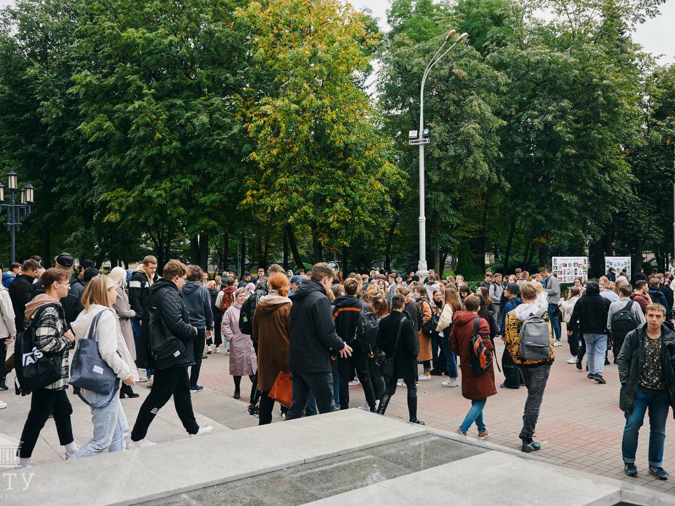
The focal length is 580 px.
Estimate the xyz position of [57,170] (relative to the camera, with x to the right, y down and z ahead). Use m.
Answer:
(-15.73, -4.63, 32.38)

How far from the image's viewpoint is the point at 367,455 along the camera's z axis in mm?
4534

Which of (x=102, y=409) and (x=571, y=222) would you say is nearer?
(x=102, y=409)

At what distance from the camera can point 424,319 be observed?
407 inches

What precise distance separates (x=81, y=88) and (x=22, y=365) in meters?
23.6

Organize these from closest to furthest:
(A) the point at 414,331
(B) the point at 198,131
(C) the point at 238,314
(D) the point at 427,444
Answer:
1. (D) the point at 427,444
2. (A) the point at 414,331
3. (C) the point at 238,314
4. (B) the point at 198,131

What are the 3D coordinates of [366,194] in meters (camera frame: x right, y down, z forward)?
(1.27, -2.56, 25.39)

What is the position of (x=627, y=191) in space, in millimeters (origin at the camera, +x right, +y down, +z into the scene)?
(15268, -3209, 30693)

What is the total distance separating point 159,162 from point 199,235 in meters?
4.28

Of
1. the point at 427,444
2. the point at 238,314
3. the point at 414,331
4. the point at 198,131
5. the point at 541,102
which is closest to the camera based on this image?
the point at 427,444

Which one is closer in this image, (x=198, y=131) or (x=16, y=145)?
(x=198, y=131)

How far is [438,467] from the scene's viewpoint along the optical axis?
4.27 metres

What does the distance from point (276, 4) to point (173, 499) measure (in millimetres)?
24820

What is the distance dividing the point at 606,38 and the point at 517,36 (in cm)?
470

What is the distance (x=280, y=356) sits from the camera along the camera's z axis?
258 inches

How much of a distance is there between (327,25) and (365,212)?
852 centimetres

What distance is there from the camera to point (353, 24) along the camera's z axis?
86.8ft

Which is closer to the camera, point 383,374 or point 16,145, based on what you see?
point 383,374

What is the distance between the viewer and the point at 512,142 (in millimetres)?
30216

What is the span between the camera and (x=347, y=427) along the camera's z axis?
517 centimetres

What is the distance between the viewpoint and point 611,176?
3034cm

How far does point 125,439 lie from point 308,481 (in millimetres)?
2773

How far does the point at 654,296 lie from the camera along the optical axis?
13.6 meters
